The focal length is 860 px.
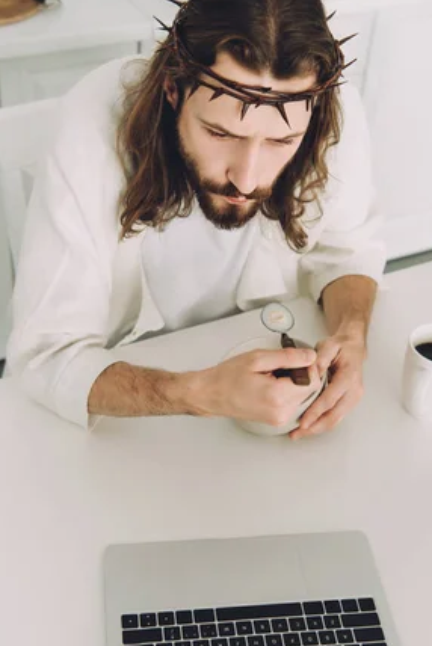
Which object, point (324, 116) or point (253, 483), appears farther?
point (324, 116)

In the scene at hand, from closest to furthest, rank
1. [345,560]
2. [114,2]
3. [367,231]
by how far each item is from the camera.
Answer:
[345,560] → [367,231] → [114,2]

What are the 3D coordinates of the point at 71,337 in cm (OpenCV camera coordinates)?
(-20, 2, 120)

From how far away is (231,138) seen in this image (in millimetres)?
1185

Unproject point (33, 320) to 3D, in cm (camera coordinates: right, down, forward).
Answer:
(-25, 0, 120)

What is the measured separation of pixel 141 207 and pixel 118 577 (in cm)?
53

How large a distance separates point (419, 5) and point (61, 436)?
1.65 meters

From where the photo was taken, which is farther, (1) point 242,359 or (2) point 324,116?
(2) point 324,116

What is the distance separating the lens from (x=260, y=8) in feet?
3.62

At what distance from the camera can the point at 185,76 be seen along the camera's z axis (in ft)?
3.84

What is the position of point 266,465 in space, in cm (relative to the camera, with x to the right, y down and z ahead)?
(7, 18, 111)

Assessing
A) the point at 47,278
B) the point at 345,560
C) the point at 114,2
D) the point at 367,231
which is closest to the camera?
the point at 345,560

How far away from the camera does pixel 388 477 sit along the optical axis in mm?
1108

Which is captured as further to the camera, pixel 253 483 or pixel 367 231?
pixel 367 231

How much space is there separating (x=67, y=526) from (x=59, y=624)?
125mm

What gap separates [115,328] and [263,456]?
0.46 m

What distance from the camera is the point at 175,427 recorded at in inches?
45.2

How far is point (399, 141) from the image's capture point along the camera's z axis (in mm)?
2525

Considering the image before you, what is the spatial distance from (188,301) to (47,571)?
24.5 inches

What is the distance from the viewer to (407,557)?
3.36 ft

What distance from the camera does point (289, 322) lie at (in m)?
1.24

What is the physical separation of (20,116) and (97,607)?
726 millimetres

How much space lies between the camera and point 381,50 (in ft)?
7.43
